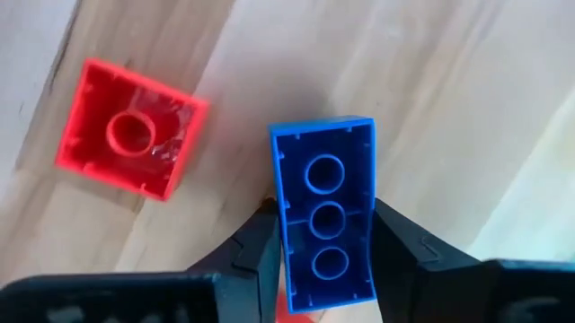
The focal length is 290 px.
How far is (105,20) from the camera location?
0.312 feet

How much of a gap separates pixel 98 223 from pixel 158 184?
42 millimetres

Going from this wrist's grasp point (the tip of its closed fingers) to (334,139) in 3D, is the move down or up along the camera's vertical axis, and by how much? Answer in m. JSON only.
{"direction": "up", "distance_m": 0.026}

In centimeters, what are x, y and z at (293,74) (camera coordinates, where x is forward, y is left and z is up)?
(10.7, 0.0, 3.2)

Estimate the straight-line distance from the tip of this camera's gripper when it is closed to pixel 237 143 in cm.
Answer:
4.1

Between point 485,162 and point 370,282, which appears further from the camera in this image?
point 485,162

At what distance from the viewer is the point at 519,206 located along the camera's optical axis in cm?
13.3

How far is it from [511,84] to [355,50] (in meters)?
0.069

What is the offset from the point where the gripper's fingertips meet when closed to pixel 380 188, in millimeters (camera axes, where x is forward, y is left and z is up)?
(12, -26, 7)

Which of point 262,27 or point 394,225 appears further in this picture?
point 262,27

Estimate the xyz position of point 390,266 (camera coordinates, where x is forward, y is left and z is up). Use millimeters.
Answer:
(76, -25, -27)

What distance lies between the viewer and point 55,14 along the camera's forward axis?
3.66 inches

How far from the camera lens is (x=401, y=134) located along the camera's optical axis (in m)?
0.118

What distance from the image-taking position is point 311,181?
3.81 inches

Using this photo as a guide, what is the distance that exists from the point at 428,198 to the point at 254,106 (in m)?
0.083

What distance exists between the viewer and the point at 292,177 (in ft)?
0.318

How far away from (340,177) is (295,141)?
18mm

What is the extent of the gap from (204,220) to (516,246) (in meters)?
0.144

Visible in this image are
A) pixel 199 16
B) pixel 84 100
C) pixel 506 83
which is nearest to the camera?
pixel 84 100

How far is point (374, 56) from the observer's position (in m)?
0.109

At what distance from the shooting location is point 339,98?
111 millimetres

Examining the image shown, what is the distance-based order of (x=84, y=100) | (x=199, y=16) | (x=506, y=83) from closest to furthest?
(x=84, y=100)
(x=199, y=16)
(x=506, y=83)

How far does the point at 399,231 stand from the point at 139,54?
3.95 inches

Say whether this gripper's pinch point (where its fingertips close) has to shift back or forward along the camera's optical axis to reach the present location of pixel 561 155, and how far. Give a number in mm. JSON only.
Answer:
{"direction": "forward", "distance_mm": 21}

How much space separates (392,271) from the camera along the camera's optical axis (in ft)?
0.246

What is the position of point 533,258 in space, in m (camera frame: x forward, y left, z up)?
(0.141, -0.118, -0.047)
